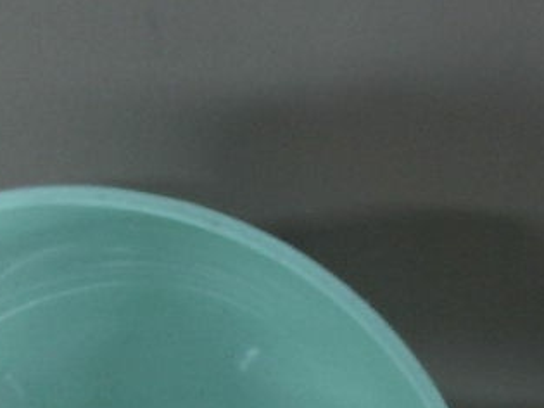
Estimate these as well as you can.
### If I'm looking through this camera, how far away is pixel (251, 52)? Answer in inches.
8.0

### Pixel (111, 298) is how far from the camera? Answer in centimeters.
19.5

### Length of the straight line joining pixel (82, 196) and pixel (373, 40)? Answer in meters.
0.086

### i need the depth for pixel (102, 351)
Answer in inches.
7.9

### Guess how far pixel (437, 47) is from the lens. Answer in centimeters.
19.8

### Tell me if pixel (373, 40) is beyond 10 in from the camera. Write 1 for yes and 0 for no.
0

